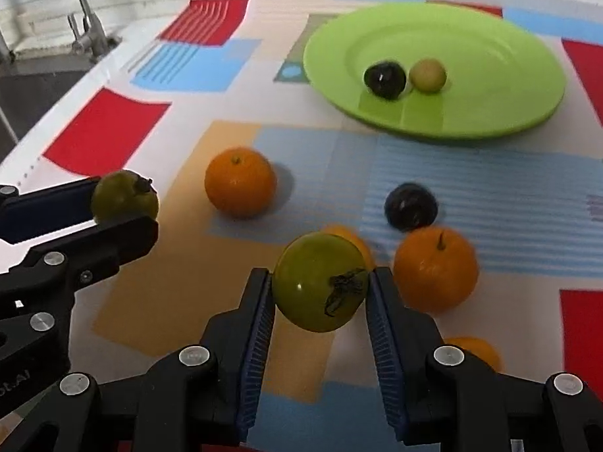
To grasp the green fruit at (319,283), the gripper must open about 2.7 centimetres.
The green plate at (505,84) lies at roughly 29.6 centimetres from the camera.
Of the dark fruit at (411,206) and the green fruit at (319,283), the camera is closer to the green fruit.
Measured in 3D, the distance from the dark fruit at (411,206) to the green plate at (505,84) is 16.4 centimetres.
